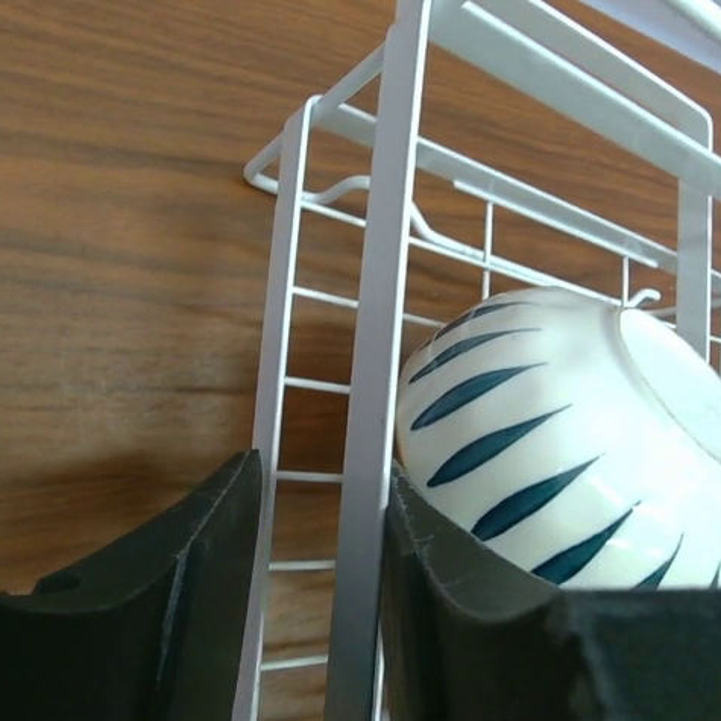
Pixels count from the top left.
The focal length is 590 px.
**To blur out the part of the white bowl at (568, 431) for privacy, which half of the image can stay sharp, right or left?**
Left.

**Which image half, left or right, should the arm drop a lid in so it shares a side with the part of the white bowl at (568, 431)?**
Right.

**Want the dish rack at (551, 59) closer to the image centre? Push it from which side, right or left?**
Right.

